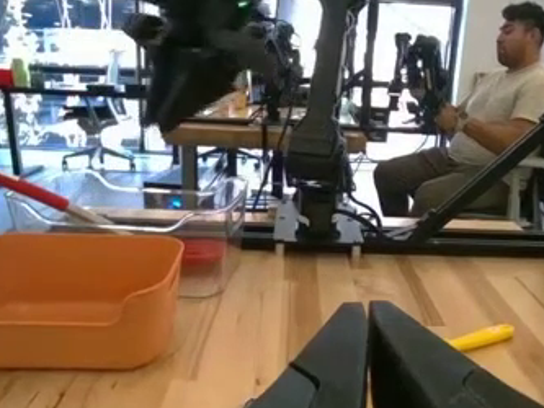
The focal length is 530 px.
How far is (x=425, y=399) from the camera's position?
0.06 meters

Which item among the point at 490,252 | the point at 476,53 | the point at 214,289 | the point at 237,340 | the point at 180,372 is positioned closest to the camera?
the point at 180,372

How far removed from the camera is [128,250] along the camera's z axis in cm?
55.7

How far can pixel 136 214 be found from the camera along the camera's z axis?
2.455 ft

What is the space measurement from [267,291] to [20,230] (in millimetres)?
285

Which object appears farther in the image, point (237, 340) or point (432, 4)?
point (432, 4)

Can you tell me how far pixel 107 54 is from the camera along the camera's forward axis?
4.00m

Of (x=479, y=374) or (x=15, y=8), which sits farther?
(x=15, y=8)

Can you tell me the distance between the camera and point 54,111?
4040 millimetres

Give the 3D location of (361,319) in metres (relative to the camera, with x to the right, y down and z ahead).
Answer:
(0.016, 0.021, 0.092)

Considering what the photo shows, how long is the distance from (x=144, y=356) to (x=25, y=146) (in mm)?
4026

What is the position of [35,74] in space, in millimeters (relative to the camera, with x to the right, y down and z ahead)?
(-1699, -930, 4034)

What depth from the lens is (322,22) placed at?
71.5 cm

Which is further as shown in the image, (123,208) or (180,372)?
(123,208)

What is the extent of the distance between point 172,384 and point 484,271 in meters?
0.45

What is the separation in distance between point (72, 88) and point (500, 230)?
144.47 inches

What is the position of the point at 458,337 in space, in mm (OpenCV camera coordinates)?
(189, 135, 515)

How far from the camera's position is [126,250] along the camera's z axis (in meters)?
0.56

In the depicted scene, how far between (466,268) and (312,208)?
226 millimetres

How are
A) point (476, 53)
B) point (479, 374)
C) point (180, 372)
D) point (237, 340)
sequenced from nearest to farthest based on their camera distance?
point (479, 374) → point (180, 372) → point (237, 340) → point (476, 53)

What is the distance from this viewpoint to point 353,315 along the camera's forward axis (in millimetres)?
95

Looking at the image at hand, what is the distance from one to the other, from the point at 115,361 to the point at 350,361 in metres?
0.42

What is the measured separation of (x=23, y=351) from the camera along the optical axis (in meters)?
0.45
